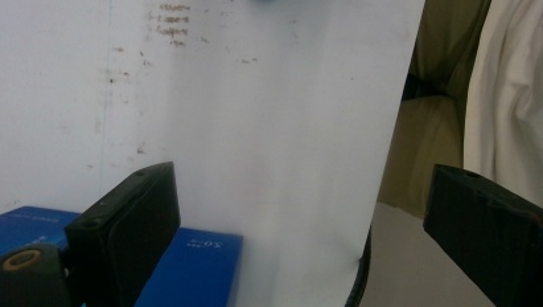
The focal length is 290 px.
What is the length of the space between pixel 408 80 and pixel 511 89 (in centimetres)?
15.3

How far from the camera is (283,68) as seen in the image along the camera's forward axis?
28.7 centimetres

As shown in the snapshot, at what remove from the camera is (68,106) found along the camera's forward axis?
11.62 inches

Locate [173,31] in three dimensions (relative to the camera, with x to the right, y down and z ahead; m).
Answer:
(-0.096, -0.120, 0.282)

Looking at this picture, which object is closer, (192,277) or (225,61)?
(192,277)

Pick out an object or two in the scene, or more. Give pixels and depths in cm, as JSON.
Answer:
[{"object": "blue box", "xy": [190, 275], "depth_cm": 24.0}]

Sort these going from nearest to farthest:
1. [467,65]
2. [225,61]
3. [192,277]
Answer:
[192,277]
[225,61]
[467,65]

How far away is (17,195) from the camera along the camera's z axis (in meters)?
0.312

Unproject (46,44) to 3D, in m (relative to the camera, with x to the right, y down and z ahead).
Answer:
(-0.224, -0.109, 0.285)

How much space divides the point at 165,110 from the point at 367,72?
0.208m

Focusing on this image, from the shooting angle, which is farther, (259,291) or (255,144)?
(259,291)

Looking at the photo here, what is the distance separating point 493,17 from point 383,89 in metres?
0.175

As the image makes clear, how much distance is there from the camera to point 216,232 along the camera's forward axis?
1.031 feet

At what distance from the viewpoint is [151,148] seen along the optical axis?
30.1cm

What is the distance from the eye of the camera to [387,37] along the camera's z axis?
0.282m

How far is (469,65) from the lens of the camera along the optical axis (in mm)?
365

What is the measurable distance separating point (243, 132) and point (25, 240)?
216 millimetres

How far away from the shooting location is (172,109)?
294 millimetres
